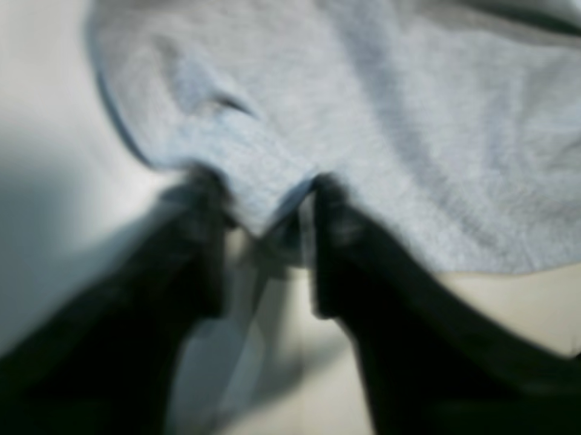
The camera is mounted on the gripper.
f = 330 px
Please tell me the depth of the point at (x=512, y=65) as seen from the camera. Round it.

approx. 15 centimetres

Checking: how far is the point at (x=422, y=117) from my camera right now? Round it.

approx. 13 centimetres

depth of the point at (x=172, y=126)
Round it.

approx. 10 centimetres

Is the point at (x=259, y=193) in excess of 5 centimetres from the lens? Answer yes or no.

yes

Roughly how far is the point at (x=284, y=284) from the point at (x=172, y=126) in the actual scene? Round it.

approx. 7 centimetres

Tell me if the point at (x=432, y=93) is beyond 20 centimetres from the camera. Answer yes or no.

no

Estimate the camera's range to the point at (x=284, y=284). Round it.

approx. 12 centimetres

